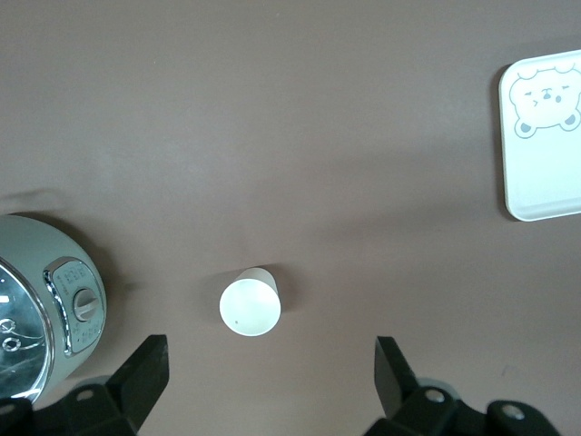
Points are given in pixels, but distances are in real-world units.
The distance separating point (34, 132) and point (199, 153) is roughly 23.0 cm.
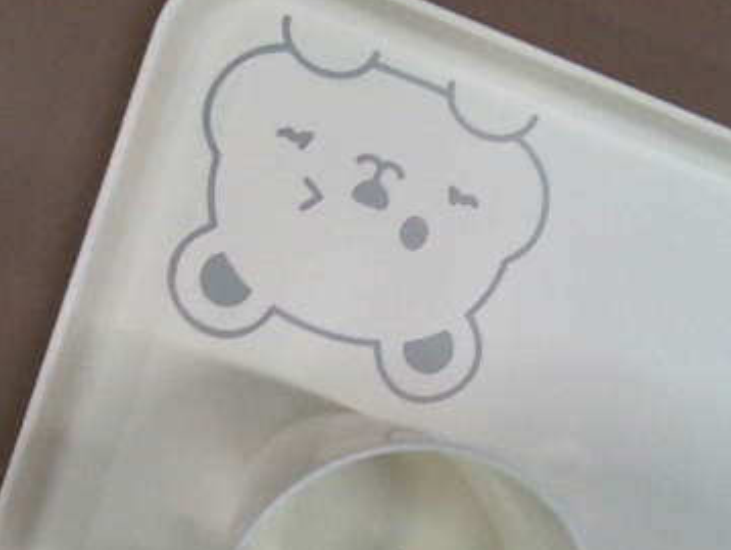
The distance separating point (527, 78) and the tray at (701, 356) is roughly 10.0 cm.
